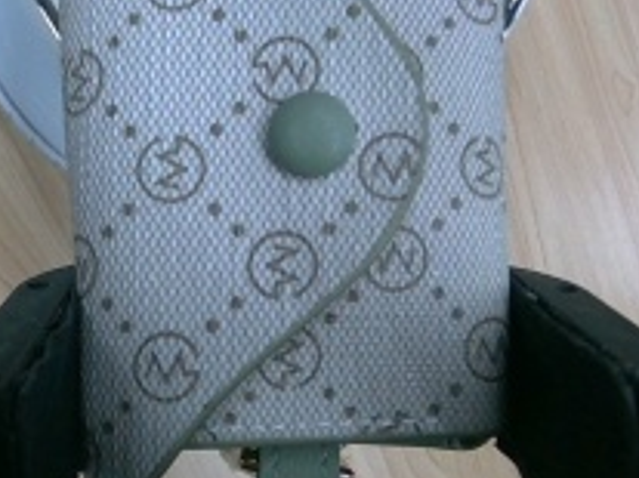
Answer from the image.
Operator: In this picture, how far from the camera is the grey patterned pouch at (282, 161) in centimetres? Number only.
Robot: 8.1
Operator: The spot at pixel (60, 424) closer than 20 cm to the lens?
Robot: Yes
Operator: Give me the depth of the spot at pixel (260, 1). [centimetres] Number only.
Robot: 8.1
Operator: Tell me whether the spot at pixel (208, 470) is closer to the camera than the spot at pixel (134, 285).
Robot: No
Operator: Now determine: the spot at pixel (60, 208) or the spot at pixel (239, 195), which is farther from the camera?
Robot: spot at pixel (60, 208)
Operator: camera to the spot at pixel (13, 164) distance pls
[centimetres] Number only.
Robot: 21.0
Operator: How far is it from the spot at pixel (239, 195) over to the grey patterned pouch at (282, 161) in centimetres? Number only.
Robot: 0.7
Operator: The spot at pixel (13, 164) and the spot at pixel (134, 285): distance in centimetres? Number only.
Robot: 15.5
